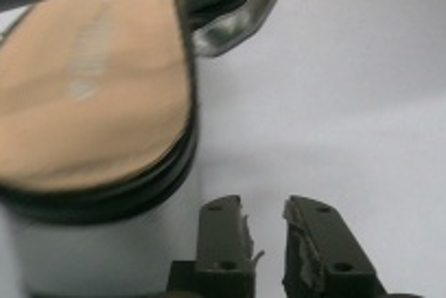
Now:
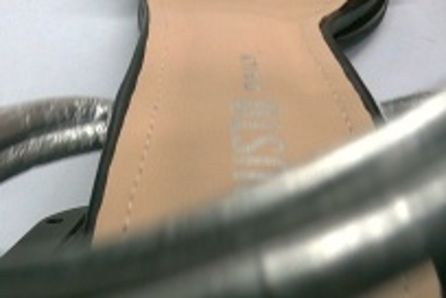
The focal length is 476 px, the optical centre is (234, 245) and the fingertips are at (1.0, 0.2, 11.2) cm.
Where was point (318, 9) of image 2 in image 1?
out of view
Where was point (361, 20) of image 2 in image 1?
[226, 2]
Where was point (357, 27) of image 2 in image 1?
[221, 7]
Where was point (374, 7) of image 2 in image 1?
out of view
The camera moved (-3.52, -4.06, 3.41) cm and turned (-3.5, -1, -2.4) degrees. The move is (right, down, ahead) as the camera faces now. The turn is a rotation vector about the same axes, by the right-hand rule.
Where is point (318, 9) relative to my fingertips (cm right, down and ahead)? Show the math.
In image 1: out of view, so can't triangulate
Depth by eye ~ 13.5 cm
Right of the camera = (x - centre x) * depth / focal length = (318 - 234) * 13.5 / 476 = 2.4 cm
Down from the camera = (y - centre y) * depth / focal length = (9 - 245) * 13.5 / 476 = -6.7 cm
From the fingertips = (right, down, depth) - fingertips = (2.4, -6.7, 13.5) - (1.0, 0.2, 11.2) = (1.4, -6.9, 2.3) cm
Is that point where the fingertips would close? no
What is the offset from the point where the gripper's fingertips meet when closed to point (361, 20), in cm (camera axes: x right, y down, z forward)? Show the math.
In image 1: (226, 2)
Lens distortion: small
Corrected for the turn = (226, 2) rotated by (3.5, 1, 2.4) degrees = (245, -36)
Parallax in x = 245 - 361 = -116 px
Pixels from centre = 245 - 234 = 11 px
Depth = (focal length * move right - pixels from centre * move ahead) / parallax = (476 * (-3.52) - 11 * 3.41) / (-116) = (-1675.52 - 37.51) / (-116) = -1713.03 / (-116) = 14.8 cm
Right of the camera = (x - centre x) * depth / focal length = (361 - 234) * 14.8 / 476 = 3.9 cm
Down from the camera = (y - centre y) * depth / focal length = (20 - 245) * 14.8 / 476 = -7.0 cm
From the fingertips = (right, down, depth) - fingertips = (3.9, -7.0, 14.8) - (1.0, 0.2, 11.2) = (2.9, -7.2, 3.6) cm
Is that point where the fingertips would close? no
